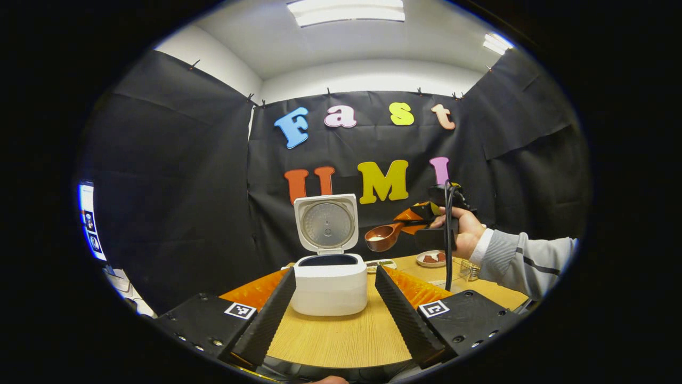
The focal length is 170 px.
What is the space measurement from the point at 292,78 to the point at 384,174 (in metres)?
1.745

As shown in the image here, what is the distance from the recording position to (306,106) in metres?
1.088

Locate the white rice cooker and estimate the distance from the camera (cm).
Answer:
(330, 288), 32.7 cm

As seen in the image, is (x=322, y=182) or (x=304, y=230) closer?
(x=304, y=230)

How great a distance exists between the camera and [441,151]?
0.978 metres

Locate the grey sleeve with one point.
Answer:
(533, 256)

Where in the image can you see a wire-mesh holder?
(469, 269)

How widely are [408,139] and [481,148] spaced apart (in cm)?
54.8

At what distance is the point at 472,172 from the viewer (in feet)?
2.897

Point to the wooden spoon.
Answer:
[383,237]

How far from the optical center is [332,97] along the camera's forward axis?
1.082 metres

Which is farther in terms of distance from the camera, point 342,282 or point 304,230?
point 304,230

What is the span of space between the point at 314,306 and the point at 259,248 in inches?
31.91

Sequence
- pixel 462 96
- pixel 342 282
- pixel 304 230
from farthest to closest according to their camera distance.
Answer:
pixel 462 96
pixel 304 230
pixel 342 282

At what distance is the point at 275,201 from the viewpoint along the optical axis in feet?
3.338

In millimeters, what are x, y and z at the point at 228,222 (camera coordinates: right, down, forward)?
(-634, 181, 807)

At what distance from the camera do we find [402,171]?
3.310 feet

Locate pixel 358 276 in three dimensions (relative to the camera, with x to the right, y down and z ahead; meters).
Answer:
(0.042, 0.210, 0.340)

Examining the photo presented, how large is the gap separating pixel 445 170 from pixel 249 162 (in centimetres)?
131.7

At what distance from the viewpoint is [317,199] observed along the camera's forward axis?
0.589 m

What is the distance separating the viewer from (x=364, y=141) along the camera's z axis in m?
1.036
